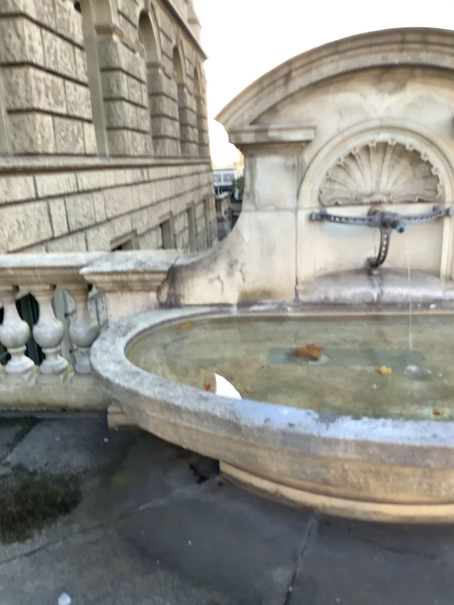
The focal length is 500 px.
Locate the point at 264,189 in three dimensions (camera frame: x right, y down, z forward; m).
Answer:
(0.22, -0.60, 2.79)

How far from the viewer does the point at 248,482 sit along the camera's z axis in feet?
8.30

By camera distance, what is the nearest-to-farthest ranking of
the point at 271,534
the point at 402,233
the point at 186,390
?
the point at 186,390 < the point at 271,534 < the point at 402,233

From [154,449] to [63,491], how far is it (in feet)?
1.80

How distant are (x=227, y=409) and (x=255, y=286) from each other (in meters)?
1.29

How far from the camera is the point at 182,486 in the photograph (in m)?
2.56

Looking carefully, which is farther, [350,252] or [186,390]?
[350,252]

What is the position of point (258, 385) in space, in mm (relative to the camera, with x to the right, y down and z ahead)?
(182, 513, 2840)

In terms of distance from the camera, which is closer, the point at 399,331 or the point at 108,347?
the point at 108,347

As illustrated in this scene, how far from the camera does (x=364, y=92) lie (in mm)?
2600

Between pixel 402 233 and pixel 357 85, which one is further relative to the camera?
pixel 402 233

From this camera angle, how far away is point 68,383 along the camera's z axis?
11.2ft

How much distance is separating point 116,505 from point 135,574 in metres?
0.46

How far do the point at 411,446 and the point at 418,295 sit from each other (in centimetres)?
147

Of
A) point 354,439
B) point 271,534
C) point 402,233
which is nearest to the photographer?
point 354,439

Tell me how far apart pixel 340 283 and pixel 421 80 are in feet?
3.77

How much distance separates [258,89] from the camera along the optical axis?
2.51 meters

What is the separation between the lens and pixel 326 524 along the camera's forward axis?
2.25 metres

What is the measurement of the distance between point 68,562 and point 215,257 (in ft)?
5.64

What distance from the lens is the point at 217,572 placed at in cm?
203

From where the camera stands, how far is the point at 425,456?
1.55 m

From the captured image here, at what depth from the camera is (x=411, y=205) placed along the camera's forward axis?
2801 mm

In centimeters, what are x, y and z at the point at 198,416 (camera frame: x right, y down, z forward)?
(-10, 44, 181)
